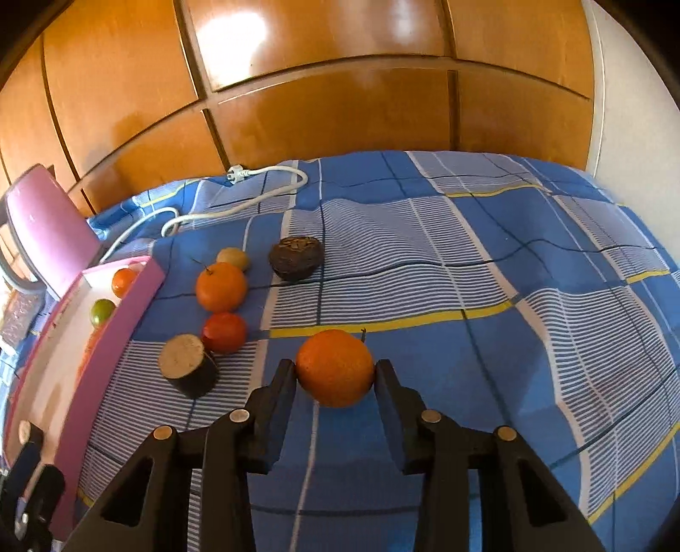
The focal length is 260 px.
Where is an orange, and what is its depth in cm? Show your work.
Pixel: (334, 364)
Opposite edges: (306, 340), (364, 394)
Apparent span = sqrt((364 - 306)**2 + (394 - 340)**2) = 79 px
True span ~ 3.5 cm
Distance from the camera = focal length * true span / apparent span = 260 * 3.5 / 79 = 11.5 cm
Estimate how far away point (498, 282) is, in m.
0.163
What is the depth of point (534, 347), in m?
0.115
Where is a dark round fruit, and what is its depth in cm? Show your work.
Pixel: (296, 257)
Opposite edges: (268, 259), (323, 259)
Apparent span = 323 - 268 = 55 px
True span ~ 4.2 cm
Distance from the camera = focal length * true span / apparent span = 260 * 4.2 / 55 = 19.9 cm
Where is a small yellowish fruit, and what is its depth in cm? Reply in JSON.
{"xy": [232, 255], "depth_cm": 20.9}
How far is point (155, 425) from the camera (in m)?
0.126
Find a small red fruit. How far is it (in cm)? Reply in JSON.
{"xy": [225, 330], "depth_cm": 15.2}
